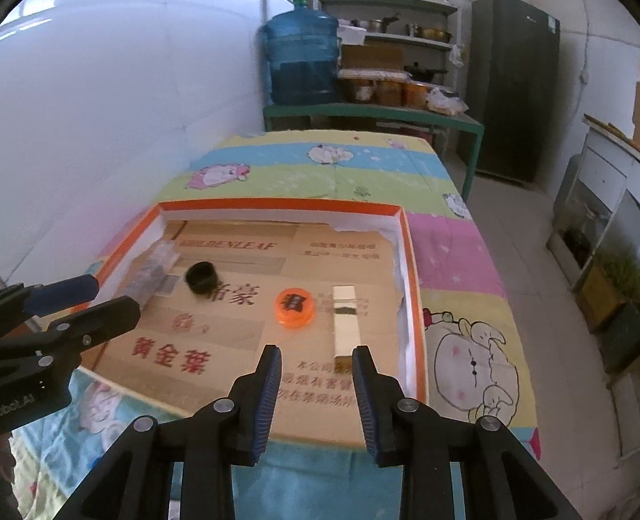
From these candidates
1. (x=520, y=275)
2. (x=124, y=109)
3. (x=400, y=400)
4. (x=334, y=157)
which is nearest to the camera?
(x=400, y=400)

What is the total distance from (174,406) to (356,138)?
589 mm

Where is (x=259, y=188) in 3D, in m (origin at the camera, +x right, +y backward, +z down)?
(-0.087, -0.382, -0.104)

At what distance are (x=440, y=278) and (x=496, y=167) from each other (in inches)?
78.25

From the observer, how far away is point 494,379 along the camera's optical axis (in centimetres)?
16.0

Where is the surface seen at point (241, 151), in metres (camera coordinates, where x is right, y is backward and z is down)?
(-0.165, -0.532, -0.231)

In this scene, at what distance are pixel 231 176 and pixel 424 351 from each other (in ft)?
1.30

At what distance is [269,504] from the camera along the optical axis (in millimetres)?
108

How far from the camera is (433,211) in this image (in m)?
0.33

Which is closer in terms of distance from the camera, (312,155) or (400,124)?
(312,155)

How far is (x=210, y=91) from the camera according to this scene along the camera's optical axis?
0.54 m

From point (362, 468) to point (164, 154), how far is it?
0.55m

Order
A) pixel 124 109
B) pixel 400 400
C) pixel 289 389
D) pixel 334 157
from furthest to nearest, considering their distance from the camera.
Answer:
pixel 334 157 > pixel 124 109 > pixel 289 389 > pixel 400 400

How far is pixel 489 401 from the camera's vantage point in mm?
148

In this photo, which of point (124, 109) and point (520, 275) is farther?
point (520, 275)

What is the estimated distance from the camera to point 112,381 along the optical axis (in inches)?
6.31

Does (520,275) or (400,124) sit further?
(400,124)

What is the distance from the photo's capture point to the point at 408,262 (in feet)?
0.72

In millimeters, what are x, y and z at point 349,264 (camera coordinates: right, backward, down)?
(27, -252, 4)

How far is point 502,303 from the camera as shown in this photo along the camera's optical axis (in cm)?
21.6

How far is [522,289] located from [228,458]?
1209 mm

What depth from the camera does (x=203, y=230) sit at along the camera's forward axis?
1.001 ft

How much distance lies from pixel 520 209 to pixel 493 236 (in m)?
0.52
